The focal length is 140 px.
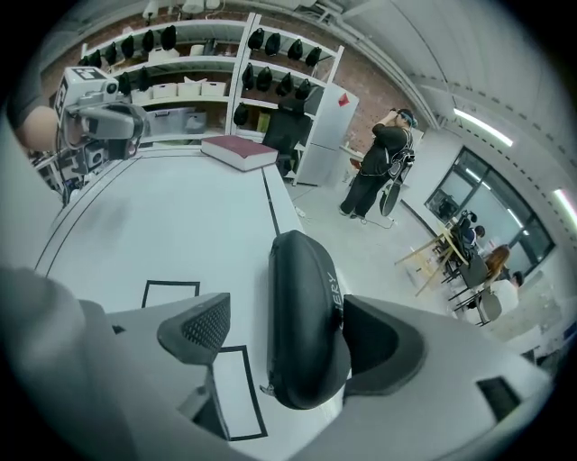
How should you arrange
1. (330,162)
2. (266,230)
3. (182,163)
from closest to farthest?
(266,230), (182,163), (330,162)

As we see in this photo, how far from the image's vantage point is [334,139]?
5.585ft

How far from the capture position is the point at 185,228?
0.174 metres

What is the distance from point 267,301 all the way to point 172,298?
0.104 metres

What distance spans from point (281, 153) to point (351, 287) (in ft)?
4.754

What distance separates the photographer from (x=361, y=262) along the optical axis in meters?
1.349

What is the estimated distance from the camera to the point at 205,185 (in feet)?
0.849

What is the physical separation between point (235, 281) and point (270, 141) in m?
1.563

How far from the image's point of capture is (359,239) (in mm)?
1602

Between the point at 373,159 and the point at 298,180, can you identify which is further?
the point at 298,180

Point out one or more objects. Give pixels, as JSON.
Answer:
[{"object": "black zipped case", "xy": [302, 315]}]

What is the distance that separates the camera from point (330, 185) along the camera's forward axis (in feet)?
7.993

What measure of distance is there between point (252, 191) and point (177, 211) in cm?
15.2

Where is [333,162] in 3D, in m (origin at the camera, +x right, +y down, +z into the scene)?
(0.735, -1.075, 2.027)

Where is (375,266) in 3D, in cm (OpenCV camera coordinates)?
(99.0, 43.4, 135.6)

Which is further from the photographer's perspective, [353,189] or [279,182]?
[353,189]

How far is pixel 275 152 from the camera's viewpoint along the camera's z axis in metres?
0.393

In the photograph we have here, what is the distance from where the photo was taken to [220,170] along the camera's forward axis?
31.6cm
